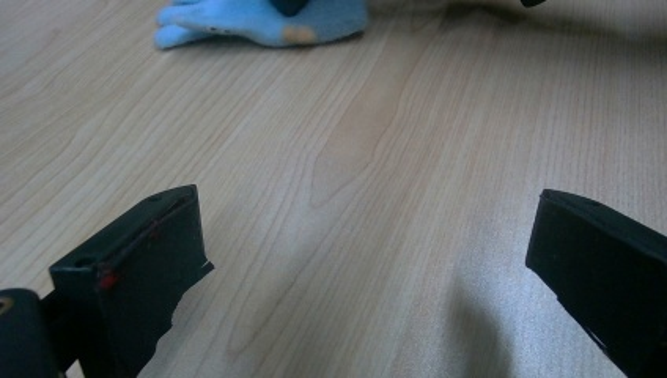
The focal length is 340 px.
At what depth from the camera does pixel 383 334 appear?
0.352 feet

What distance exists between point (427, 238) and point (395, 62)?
0.104 meters

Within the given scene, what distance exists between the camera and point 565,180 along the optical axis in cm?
13.4

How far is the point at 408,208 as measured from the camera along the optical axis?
132 mm

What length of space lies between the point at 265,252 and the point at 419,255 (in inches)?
2.20

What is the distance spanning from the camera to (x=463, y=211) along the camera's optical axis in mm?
130

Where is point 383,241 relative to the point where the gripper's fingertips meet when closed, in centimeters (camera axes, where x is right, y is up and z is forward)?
(0.9, -1.2, 1.2)

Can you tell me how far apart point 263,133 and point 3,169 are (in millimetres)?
123

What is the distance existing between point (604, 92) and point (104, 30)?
292 mm

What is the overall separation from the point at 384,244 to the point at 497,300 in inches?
1.60

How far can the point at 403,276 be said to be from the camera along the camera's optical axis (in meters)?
0.117

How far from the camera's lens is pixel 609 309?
67 mm

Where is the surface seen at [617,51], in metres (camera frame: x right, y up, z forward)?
(0.146, 0.071, 0.175)

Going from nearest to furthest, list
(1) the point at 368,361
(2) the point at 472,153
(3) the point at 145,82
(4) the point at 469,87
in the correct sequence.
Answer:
(1) the point at 368,361 < (2) the point at 472,153 < (4) the point at 469,87 < (3) the point at 145,82

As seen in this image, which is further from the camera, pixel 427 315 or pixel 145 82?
pixel 145 82

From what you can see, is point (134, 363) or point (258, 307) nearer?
point (134, 363)

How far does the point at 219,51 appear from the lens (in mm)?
201

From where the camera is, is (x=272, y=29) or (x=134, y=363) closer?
(x=134, y=363)

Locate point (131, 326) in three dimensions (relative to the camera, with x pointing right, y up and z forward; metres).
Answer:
(-0.038, -0.026, 0.064)

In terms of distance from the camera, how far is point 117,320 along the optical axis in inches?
2.37

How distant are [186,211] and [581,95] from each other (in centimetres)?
17.7

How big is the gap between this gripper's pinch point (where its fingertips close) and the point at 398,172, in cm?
3.6

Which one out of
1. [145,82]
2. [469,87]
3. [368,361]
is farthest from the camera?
[145,82]

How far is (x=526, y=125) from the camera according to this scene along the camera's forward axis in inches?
5.95

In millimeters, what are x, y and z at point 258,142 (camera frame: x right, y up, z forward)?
(-34, 22, 157)

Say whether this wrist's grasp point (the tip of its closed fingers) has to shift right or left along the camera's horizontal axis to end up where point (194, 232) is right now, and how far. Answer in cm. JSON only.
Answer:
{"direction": "left", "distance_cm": 4.5}

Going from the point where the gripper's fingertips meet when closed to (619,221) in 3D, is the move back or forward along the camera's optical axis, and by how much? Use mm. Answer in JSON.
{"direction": "back", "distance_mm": 45}
